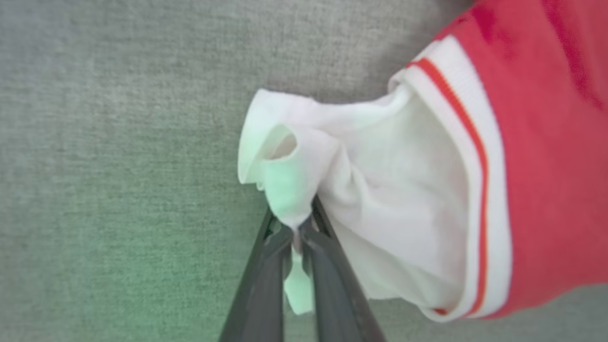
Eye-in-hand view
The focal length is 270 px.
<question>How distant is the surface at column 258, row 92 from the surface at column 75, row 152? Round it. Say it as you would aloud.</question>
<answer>Six centimetres.</answer>
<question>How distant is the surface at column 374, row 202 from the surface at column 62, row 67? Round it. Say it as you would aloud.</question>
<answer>Ten centimetres.</answer>
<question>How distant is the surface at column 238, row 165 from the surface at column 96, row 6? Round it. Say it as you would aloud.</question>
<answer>Six centimetres.</answer>
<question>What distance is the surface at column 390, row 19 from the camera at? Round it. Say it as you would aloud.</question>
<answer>Eight centimetres.</answer>
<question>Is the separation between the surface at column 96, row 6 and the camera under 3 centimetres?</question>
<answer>No.</answer>
